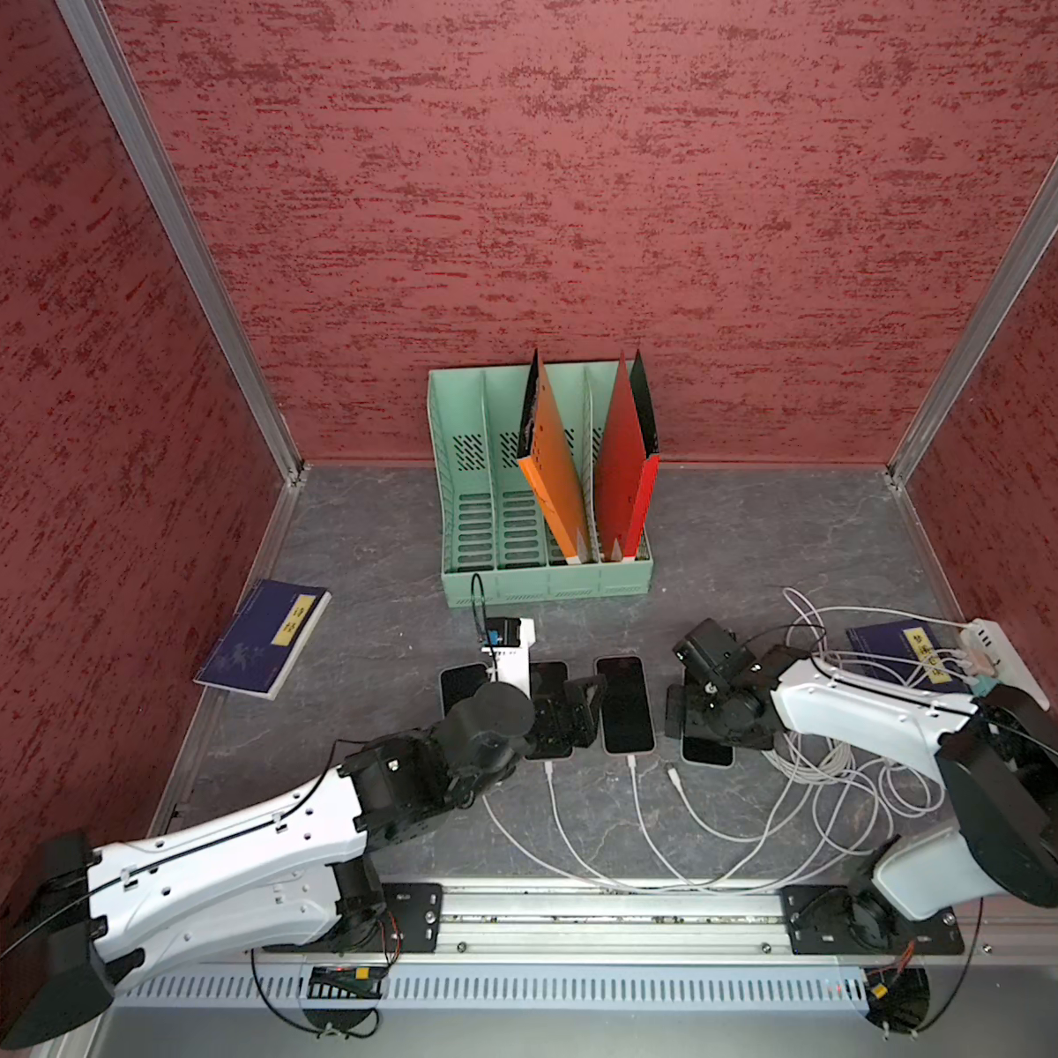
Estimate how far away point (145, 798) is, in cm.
86.3
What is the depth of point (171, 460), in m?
0.896
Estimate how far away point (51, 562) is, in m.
0.694
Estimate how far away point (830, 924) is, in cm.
74.7
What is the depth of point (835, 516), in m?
1.163
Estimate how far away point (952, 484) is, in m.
1.125
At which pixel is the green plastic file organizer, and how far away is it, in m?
(500, 545), 1.112 m
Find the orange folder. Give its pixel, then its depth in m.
(547, 465), 0.858 m
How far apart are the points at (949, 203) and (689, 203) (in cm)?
36.3
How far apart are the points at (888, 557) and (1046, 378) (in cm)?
35.5
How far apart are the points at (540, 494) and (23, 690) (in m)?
0.601
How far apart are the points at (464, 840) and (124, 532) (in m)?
0.580
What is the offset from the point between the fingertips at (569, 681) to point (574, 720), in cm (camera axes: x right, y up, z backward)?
0.4, -1.7, 9.6
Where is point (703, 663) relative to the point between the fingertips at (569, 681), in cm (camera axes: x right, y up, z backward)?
15.4, 2.4, 1.3
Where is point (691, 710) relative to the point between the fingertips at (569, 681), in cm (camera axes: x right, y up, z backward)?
15.6, -5.4, -6.7
